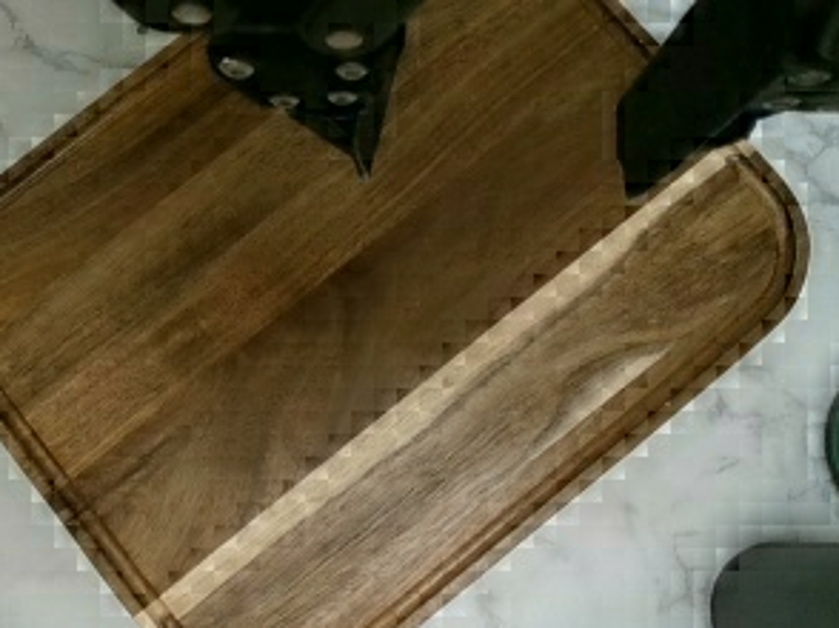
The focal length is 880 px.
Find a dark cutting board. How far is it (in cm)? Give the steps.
Position in the image: (283, 372)
Opposite edges: (62, 519), (652, 46)
Size in pixels = √((652 - 62)² + (519 - 46)²) = 756 px
True size ≈ 38.9 cm
Distance from the camera = focal length × true size / size in pixels = 880 × 38.9 / 756 = 45.3 cm
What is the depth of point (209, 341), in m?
0.451
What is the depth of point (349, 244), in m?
0.455
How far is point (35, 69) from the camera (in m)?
0.482
